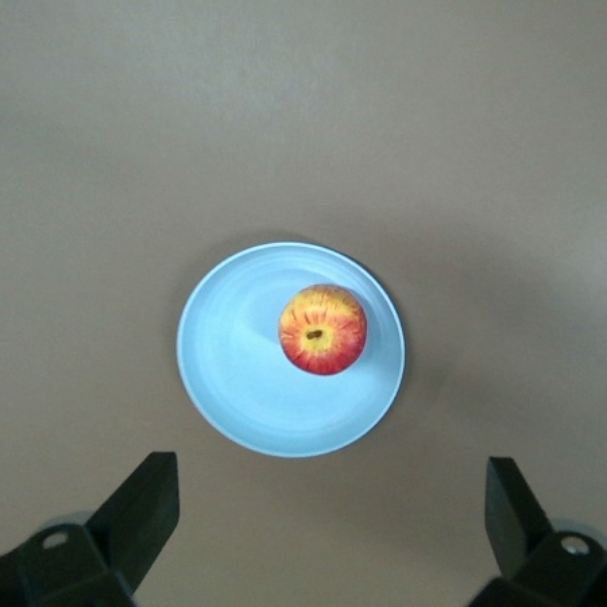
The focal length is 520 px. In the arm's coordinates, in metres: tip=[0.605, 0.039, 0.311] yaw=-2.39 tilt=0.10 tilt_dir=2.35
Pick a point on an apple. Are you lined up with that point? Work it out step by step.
Apple: pixel (324, 323)
Going straight down, the gripper lands at: (351, 304)
Error right in the image ~ -0.021 m
Error up in the image ~ -0.012 m
Image right, in the arm's axes = (cos(yaw), sin(yaw)) = (cos(-2.39), sin(-2.39)) = (-0.731, -0.683)
Image up, in the arm's axes = (-sin(yaw), cos(yaw)) = (0.683, -0.731)
Move = error right * image right + error up * image up = -0.021 * (-0.731, -0.683) + (-0.012) * (0.683, -0.731) = (0.007, 0.023) m
Target = tip + move = (0.605, 0.039) + (0.007, 0.023) = (0.612, 0.062) m
Distance to move = sqrt(0.007**2 + 0.023**2) = 0.024 m
Lined up (within 0.02 m)? 0.024 >= 0.02, so no
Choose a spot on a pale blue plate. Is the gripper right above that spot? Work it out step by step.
Pale blue plate: pixel (278, 410)
Going straight down, the gripper lands at: (351, 304)
Error right in the image ~ -0.072 m
Error up in the image ~ -0.111 m
Image right, in the arm's axes = (cos(yaw), sin(yaw)) = (cos(-2.39), sin(-2.39)) = (-0.731, -0.683)
Image up, in the arm's axes = (-sin(yaw), cos(yaw)) = (0.683, -0.731)
Move = error right * image right + error up * image up = -0.072 * (-0.731, -0.683) + (-0.111) * (0.683, -0.731) = (-0.023, 0.130) m
Target = tip + move = (0.605, 0.039) + (-0.023, 0.130) = (0.582, 0.169) m
Distance to move = sqrt((-0.023)**2 + 0.130**2) = 0.132 m
Lined up (within 0.02 m)? 0.132 >= 0.02, so no
